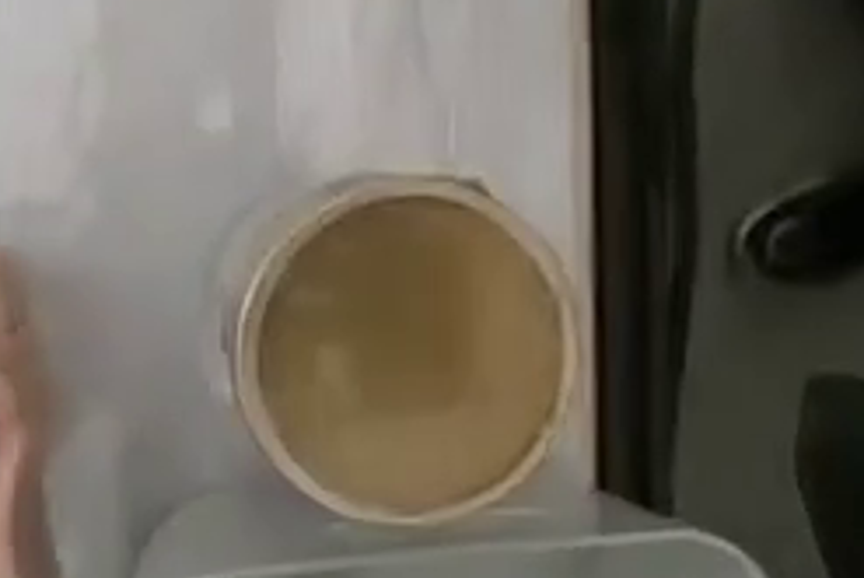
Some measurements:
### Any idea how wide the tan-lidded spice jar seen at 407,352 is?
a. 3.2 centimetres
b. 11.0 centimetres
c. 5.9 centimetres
c.

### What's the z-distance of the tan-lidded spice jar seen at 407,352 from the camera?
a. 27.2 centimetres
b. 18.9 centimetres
b.

